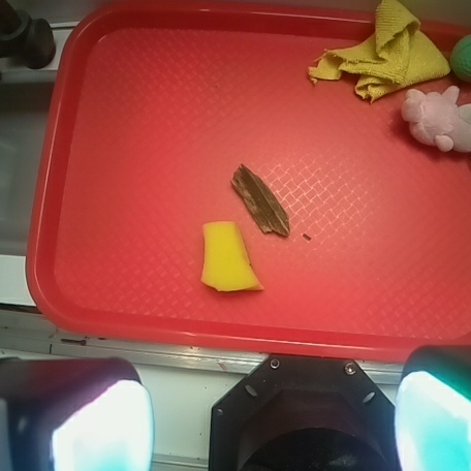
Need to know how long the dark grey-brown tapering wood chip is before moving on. That's around 2.6 inches.
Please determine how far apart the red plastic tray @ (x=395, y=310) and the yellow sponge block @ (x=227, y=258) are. Close to 5.7 inches.
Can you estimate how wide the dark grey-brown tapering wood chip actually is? I'd say 0.9 inches.
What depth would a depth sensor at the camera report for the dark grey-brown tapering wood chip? Roughly 10.8 inches from the viewpoint.
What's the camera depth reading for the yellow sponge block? Estimated at 10.1 inches.
